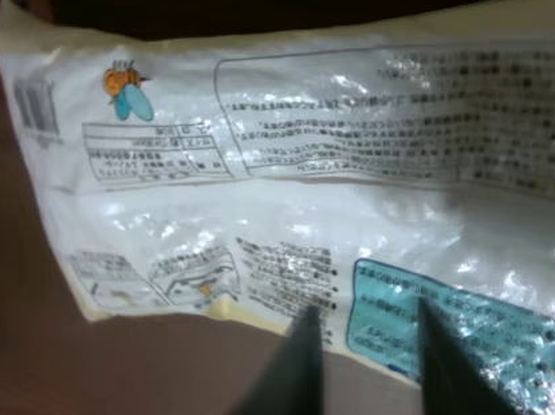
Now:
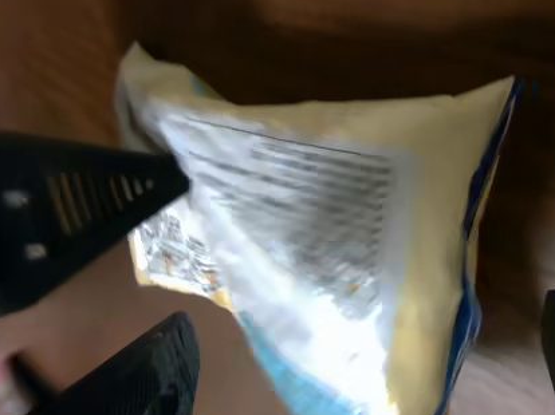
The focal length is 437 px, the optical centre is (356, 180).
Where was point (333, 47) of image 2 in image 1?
out of view
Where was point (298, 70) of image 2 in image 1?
[303, 1]
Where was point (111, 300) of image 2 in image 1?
[12, 357]
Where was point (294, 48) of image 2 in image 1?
out of view
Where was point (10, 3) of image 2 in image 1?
out of view
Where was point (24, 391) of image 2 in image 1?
out of view
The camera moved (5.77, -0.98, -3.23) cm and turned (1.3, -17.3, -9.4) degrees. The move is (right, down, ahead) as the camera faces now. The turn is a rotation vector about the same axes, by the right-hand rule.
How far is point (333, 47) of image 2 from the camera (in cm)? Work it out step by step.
In image 1: out of view, so can't triangulate
Depth ≈ 16.0 cm
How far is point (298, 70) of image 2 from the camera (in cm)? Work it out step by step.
In image 1: (303, 1)
Lens distortion: small
Corrected for the turn = (303, 1) rotated by (-1.3, 17.3, 9.4) degrees = (465, 14)
Shift in x = 465 - 298 = 167 px
Pixels from centre = 465 - 356 = 109 px
Depth = (focal length · move right - pixels from centre · move ahead) / shift = (437 · 5.77 - 109 · (-3.23)) / 167 = (2521.49 - (-352.07)) / 167 = 2873.56 / 167 = 17.2 cm
